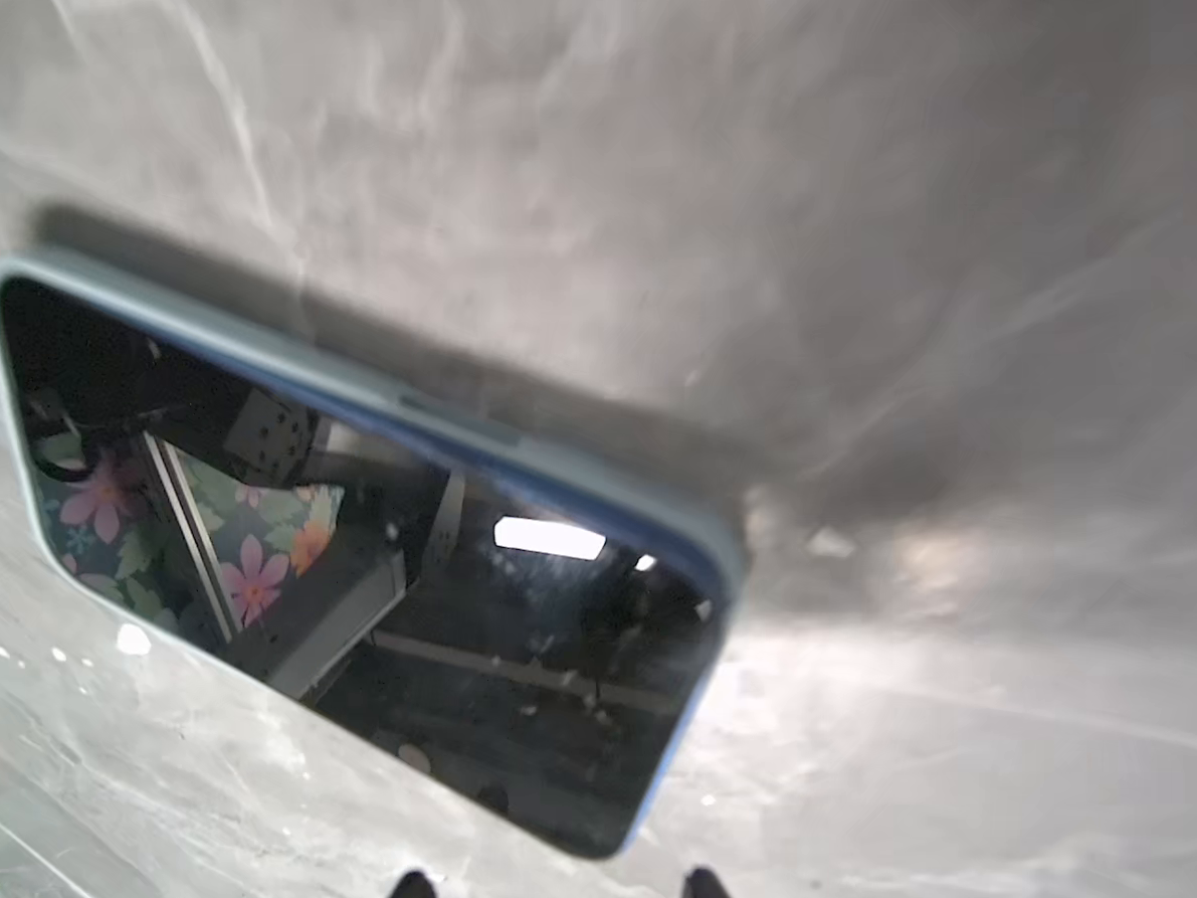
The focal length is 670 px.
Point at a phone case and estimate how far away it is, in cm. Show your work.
Pixel: (703, 667)
Edge pixels: (7, 414), (695, 705)
Apparent size = √((695 - 7)² + (705 - 414)²) = 747 px
Real size ≈ 14.9 cm
Depth = focal length · real size / apparent size = 670 · 14.9 / 747 = 13.4 cm
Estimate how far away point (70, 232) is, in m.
0.125
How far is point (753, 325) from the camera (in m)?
0.095
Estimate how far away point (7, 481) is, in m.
0.164
